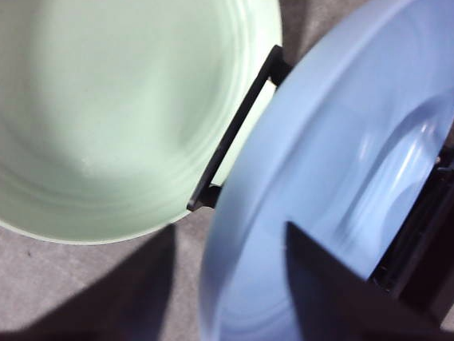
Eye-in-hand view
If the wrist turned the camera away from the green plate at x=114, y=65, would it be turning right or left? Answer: Right
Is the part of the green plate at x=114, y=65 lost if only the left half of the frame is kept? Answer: No
